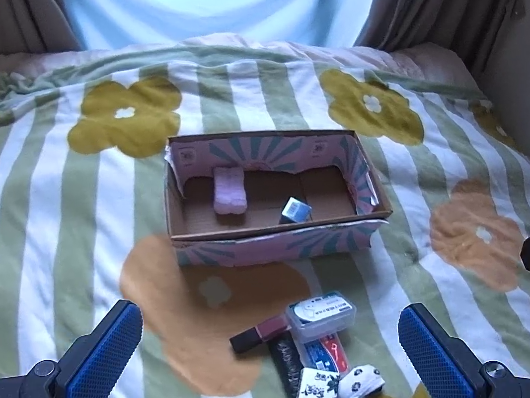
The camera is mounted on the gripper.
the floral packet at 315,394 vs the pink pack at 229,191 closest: floral packet
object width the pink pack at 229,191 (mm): 50
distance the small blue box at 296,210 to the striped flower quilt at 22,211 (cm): 49.1
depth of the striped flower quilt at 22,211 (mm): 414
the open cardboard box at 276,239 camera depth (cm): 42.0
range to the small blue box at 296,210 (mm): 489
